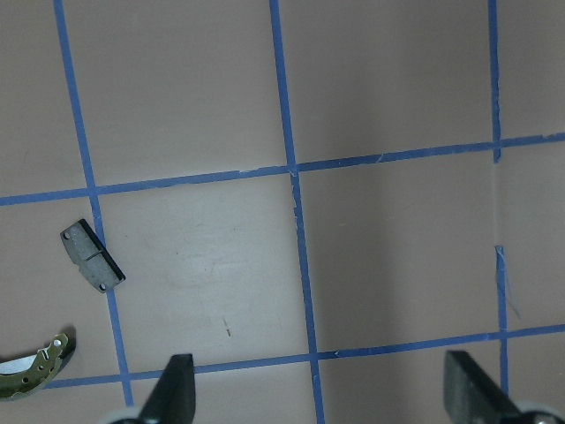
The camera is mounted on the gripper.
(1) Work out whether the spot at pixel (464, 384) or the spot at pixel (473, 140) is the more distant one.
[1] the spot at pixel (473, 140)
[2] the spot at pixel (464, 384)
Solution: 1
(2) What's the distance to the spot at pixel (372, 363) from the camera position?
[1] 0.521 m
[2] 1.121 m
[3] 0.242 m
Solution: 1
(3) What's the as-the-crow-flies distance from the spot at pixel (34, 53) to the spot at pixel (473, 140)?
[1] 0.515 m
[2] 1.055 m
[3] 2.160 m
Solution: 1
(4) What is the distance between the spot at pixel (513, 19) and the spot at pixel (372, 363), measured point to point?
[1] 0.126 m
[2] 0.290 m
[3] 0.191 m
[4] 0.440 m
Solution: 4
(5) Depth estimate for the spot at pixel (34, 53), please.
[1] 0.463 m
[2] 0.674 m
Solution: 1
